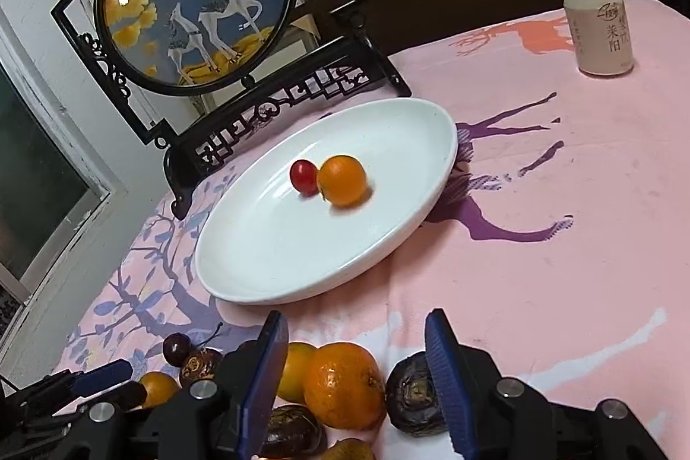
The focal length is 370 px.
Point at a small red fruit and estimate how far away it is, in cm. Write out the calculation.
Location: (303, 175)
Opposite edges: (302, 159), (304, 195)
Size in pixels = √((304 − 302)² + (195 − 159)²) = 36 px
Actual size ≈ 3.5 cm
Depth = focal length × actual size ÷ size in pixels = 370 × 3.5 ÷ 36 = 36.0 cm
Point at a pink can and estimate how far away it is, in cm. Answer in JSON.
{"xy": [598, 28], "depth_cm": 24.5}
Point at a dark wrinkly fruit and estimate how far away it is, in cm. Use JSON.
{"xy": [415, 400], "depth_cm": 15.0}
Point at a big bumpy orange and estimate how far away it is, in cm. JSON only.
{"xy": [344, 384], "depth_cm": 15.6}
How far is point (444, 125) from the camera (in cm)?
28.4
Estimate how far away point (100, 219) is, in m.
1.13
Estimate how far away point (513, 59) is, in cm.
38.4
